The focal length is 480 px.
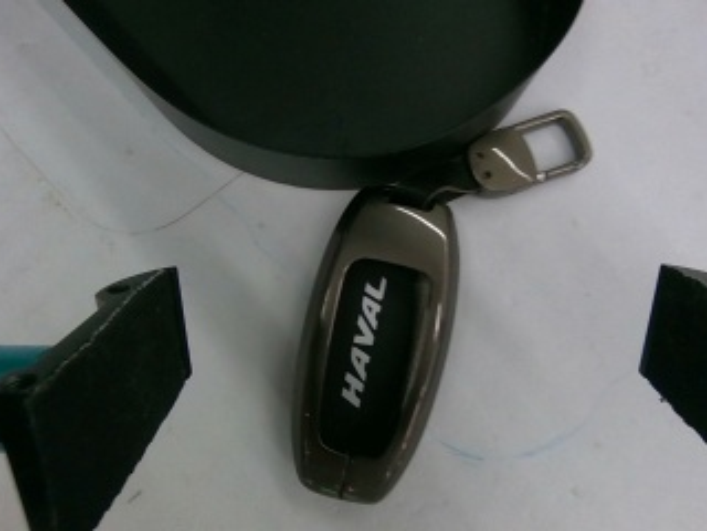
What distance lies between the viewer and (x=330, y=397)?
0.445ft

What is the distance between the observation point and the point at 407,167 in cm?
14.1

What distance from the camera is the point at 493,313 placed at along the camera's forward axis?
153 mm

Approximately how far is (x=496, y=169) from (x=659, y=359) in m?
0.083

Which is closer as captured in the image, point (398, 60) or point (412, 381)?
point (412, 381)

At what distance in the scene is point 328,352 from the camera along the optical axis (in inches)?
5.34

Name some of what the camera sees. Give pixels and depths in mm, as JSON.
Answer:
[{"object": "key fob", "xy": [376, 350], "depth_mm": 138}, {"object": "black tray", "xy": [336, 100], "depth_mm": 161}]

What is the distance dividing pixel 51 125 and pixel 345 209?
3.97 inches

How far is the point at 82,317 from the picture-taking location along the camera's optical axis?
0.148 m

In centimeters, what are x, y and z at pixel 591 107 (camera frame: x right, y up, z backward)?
(8.3, 5.5, -16.6)

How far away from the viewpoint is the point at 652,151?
0.164 m

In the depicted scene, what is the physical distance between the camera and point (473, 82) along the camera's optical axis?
0.535 feet

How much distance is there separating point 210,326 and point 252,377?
2.0cm

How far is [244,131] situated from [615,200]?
12.6cm

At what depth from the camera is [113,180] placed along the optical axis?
15.5cm

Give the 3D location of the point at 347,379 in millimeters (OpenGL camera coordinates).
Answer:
(-2, -32, -137)

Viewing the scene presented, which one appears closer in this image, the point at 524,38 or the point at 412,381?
the point at 412,381
